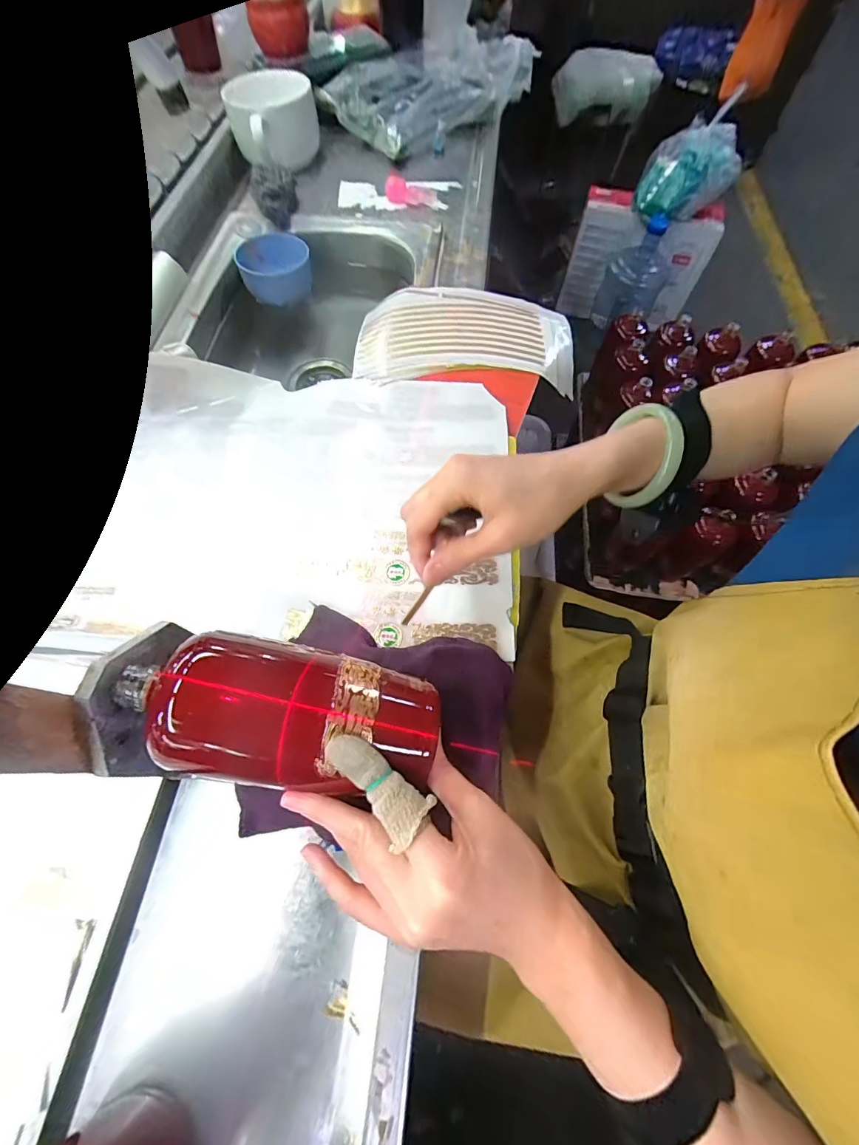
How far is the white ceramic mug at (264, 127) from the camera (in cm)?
68.0
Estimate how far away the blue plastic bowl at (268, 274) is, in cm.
66.3
